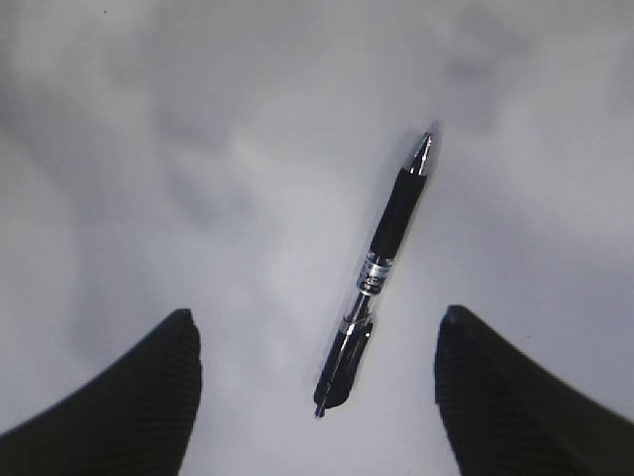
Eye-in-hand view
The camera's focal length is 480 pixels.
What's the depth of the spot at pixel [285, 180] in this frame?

0.22 m

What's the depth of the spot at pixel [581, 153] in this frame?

0.18 m

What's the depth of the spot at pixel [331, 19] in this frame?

0.19 m

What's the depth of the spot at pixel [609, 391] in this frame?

0.20 m

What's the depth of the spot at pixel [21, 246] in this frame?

0.28 m

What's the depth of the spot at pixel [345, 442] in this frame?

0.25 m

